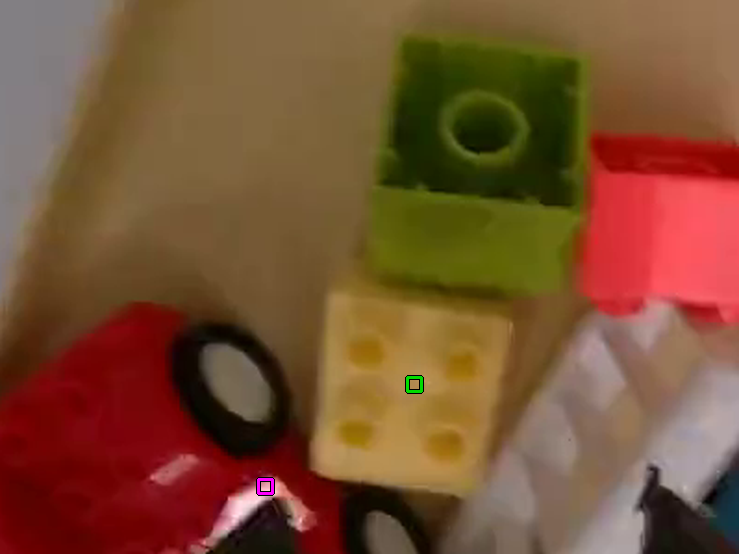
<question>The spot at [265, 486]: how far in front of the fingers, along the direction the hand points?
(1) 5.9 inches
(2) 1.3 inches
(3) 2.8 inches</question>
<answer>2</answer>
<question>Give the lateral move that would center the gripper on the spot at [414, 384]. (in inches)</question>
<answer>Left by 0.4 inches</answer>
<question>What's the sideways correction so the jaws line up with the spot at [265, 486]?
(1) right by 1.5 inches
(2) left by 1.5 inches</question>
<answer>2</answer>
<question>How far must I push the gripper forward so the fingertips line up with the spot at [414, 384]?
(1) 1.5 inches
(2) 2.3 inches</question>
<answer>1</answer>
